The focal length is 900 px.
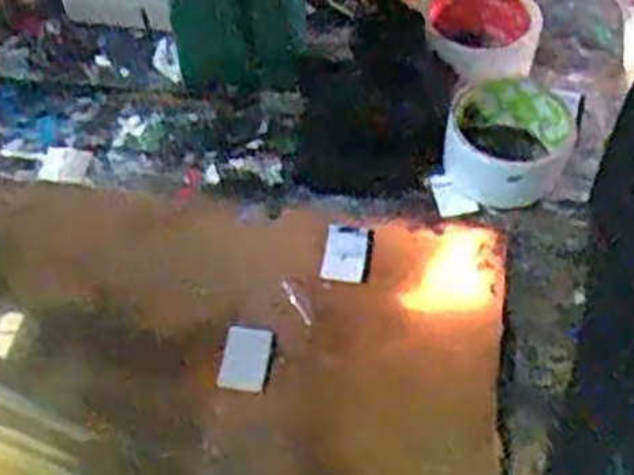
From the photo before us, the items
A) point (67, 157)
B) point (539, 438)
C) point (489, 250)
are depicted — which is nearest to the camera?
point (539, 438)

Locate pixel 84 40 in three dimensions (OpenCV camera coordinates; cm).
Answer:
(-18.9, -16.1, 74.0)

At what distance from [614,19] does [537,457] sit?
0.400 m

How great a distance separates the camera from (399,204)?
2.090ft

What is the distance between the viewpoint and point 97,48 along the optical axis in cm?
72.7

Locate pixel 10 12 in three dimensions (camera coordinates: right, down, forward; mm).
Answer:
(-264, -193, 784)

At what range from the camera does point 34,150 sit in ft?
2.219

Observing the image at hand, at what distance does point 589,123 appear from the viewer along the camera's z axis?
67.0 centimetres

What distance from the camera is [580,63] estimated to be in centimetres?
71.1

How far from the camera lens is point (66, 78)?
0.702 metres

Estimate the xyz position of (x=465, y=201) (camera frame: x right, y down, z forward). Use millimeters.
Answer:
(104, -25, 630)

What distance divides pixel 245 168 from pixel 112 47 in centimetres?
16.7

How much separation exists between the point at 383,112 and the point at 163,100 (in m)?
0.170

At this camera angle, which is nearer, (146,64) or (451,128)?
(451,128)

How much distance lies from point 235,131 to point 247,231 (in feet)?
0.253

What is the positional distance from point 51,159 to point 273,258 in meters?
0.180

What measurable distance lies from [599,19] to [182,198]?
0.371m

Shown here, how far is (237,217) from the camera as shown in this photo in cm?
64.4

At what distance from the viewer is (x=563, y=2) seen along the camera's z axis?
736mm

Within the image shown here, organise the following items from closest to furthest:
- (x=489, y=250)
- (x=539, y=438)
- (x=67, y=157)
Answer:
(x=539, y=438), (x=489, y=250), (x=67, y=157)

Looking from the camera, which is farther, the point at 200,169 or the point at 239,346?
the point at 200,169

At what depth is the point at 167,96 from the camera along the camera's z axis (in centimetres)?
70.0

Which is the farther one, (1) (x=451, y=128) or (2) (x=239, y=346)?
(1) (x=451, y=128)
